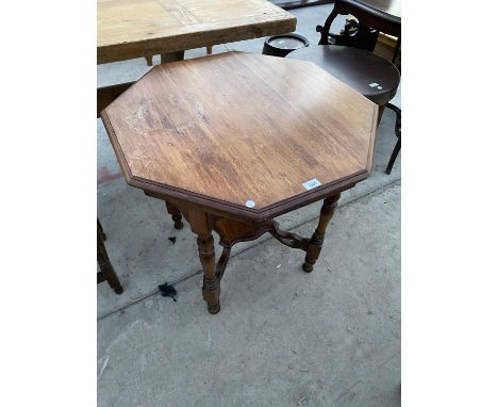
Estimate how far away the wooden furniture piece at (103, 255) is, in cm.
153.5
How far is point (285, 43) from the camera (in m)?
2.439
